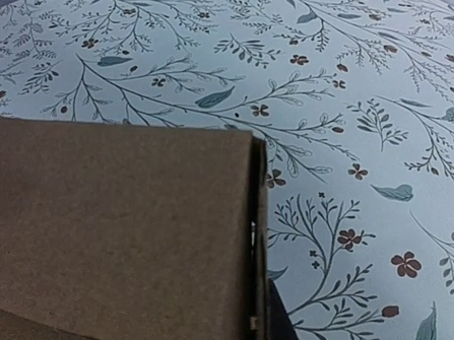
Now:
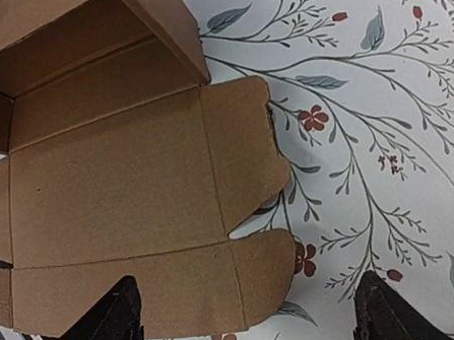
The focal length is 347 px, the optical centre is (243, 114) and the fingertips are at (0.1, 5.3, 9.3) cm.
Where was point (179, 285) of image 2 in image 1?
out of view
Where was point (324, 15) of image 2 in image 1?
[373, 307]
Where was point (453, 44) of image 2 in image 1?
out of view
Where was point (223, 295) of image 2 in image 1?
out of view
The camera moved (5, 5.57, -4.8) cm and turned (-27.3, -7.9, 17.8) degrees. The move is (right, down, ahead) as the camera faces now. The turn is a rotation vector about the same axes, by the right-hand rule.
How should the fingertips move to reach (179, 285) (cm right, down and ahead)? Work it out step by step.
Match in image 1: out of view, so can't triangulate
Depth by eye ~ 16.9 cm
Right of the camera ~ -3.4 cm
Down from the camera ~ 9.2 cm
Offset = (right, down, depth) - fingertips = (-3.4, 9.2, 16.9) - (0.1, 5.3, 9.3) = (-3.5, 3.9, 7.6) cm
If I closed now, would that point be between the fingertips? no
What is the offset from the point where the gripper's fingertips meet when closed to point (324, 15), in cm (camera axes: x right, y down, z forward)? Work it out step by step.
Match in image 1: (373, 307)
Lens distortion: too large to triangulate
Depth by eye ~ 20.3 cm
Right of the camera ~ 5.0 cm
Down from the camera ~ -6.0 cm
Offset = (right, down, depth) - fingertips = (5.0, -6.0, 20.3) - (0.1, 5.3, 9.3) = (4.9, -11.3, 11.0) cm
If I closed now, would that point be between the fingertips? no
